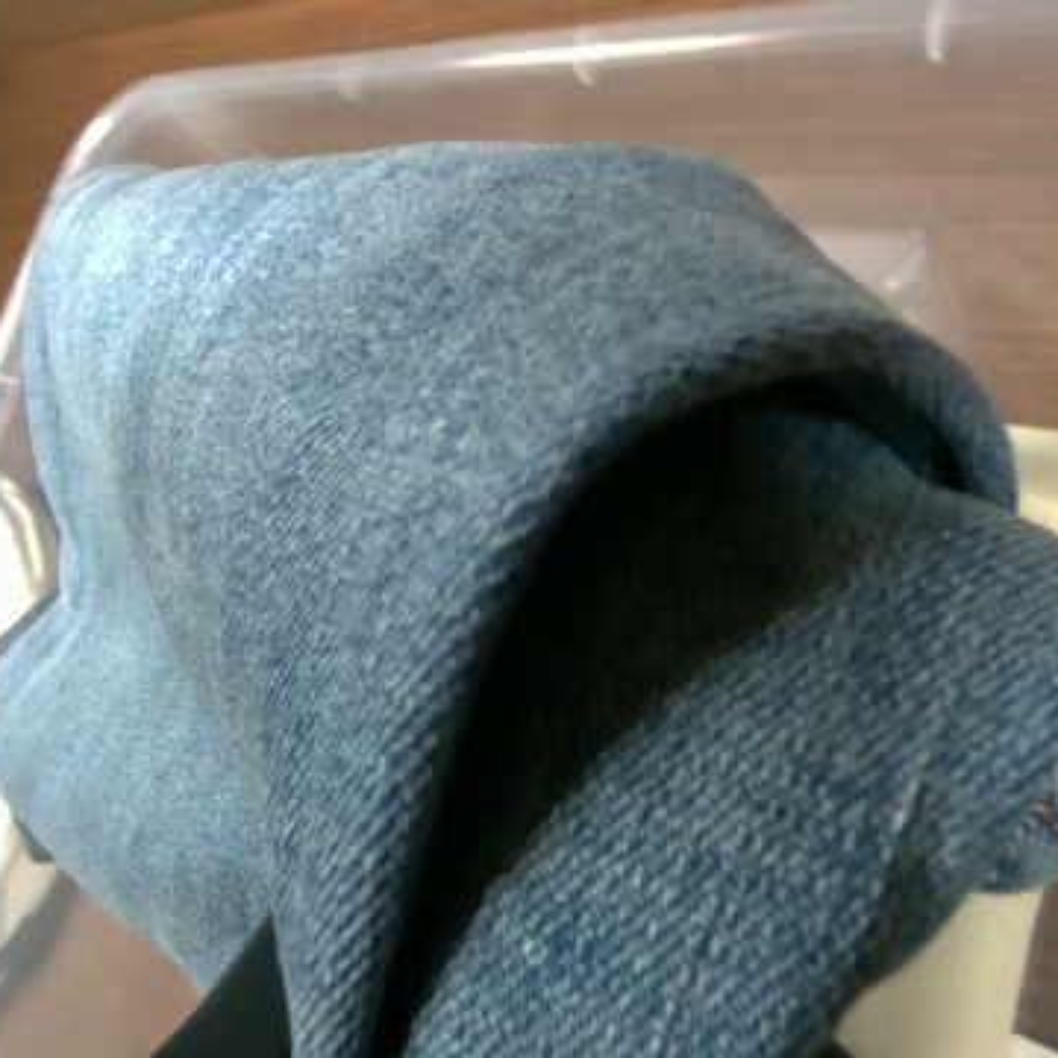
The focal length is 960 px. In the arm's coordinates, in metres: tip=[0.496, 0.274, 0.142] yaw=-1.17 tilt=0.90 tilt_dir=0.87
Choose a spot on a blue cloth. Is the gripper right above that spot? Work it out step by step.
Blue cloth: at (562, 665)
Going straight down, the gripper lands at: (515, 876)
Gap right in the image: about 0.020 m
Gap up in the image: about 0.013 m
Image right, in the arm's axes = (cos(yaw), sin(yaw)) = (cos(-1.17), sin(-1.17)) = (0.390, -0.921)
Image up, in the arm's axes = (-sin(yaw), cos(yaw)) = (0.921, 0.390)
Move = gap right * image right + gap up * image up = 0.020 * (0.390, -0.921) + 0.013 * (0.921, 0.390) = (0.020, -0.013) m
Target = tip + move = (0.496, 0.274) + (0.020, -0.013) = (0.516, 0.261) m
Distance to move = sqrt(0.020^2 + (-0.013)^2) = 0.024 m
Lined up (within 0.02 m)? 0.024 >= 0.02, so no
